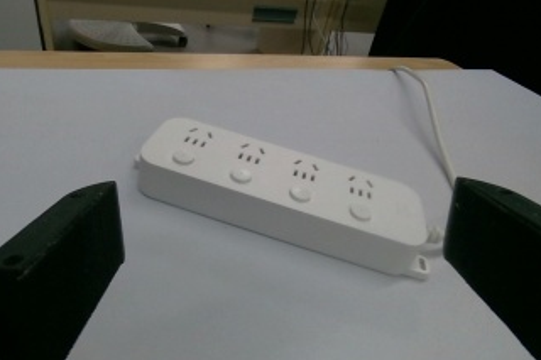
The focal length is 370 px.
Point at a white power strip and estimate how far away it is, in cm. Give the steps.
Location: (308, 201)
Edge pixels: (140, 151), (427, 238)
Span in pixels = √((427 - 140)² + (238 - 151)²) = 300 px
True span ≈ 19.9 cm
Distance from the camera = focal length · true span / span in pixels = 370 · 19.9 / 300 = 24.5 cm
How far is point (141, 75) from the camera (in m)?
0.407
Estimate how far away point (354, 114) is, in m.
0.429
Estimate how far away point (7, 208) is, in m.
0.233
